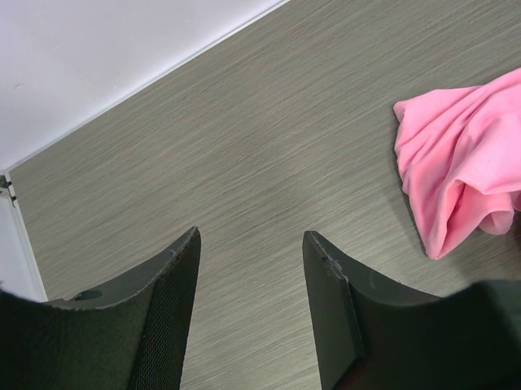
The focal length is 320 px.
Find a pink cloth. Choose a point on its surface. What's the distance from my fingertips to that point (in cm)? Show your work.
Where the fingertips would meet: pixel (254, 236), depth ≈ 14.9 cm
Pink cloth: pixel (458, 145), depth ≈ 35.2 cm
Forward = object depth − fingertip depth = 35.2 − 14.9 = 20.3 cm
Right of the fingertips ≈ 22.3 cm
Down from the fingertips ≈ -7.5 cm
Distance = √(forward² + right² + down²) = √(20.3² + 22.3² + (-7.5)²) = 31.1 cm
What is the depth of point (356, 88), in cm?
43.4
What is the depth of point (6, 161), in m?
0.537
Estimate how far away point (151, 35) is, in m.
0.439
